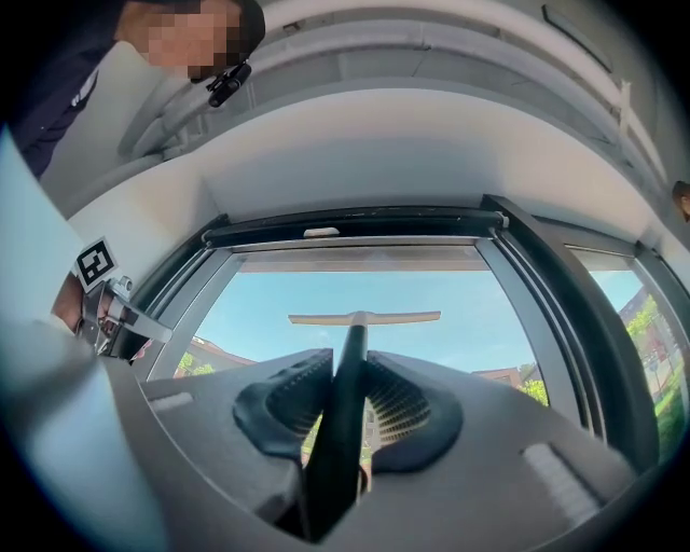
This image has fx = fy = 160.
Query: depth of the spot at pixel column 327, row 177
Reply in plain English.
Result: It's 38.0 cm away.
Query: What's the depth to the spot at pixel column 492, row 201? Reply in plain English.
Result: Estimated at 31.5 cm.
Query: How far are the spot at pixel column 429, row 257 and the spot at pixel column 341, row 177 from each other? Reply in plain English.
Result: The distance is about 29.8 cm.
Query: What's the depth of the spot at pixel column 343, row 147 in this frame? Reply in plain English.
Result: 32.7 cm or so.
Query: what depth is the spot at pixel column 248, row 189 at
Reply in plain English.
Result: 41.4 cm or so.
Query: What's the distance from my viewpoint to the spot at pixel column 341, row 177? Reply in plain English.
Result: Roughly 37.6 cm from the viewpoint.
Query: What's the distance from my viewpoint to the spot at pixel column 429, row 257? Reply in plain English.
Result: That's 37.8 cm.
